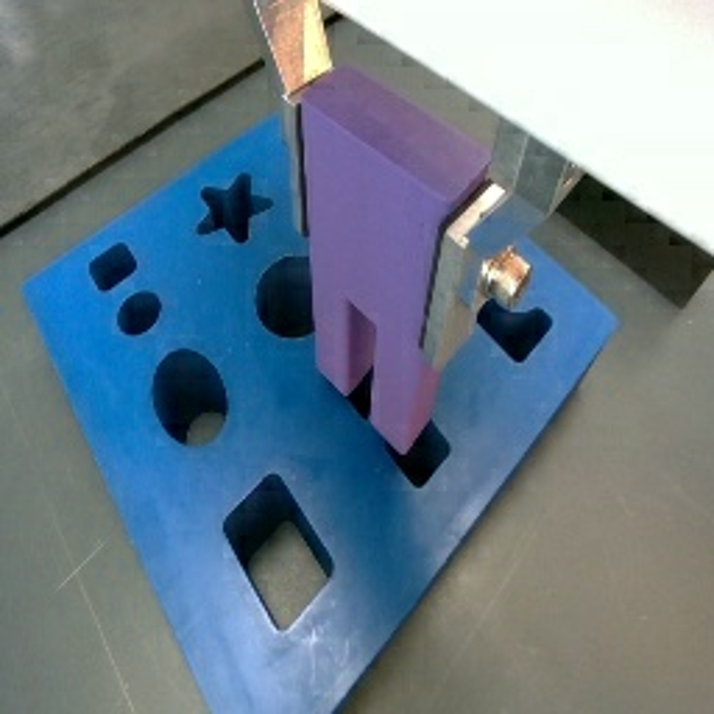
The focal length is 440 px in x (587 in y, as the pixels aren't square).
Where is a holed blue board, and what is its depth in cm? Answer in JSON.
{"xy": [386, 539], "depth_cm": 18.1}
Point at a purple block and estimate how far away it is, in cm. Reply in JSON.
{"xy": [386, 177], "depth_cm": 12.2}
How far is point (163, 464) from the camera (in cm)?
19.5
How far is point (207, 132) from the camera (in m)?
0.372
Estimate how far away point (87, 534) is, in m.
0.232
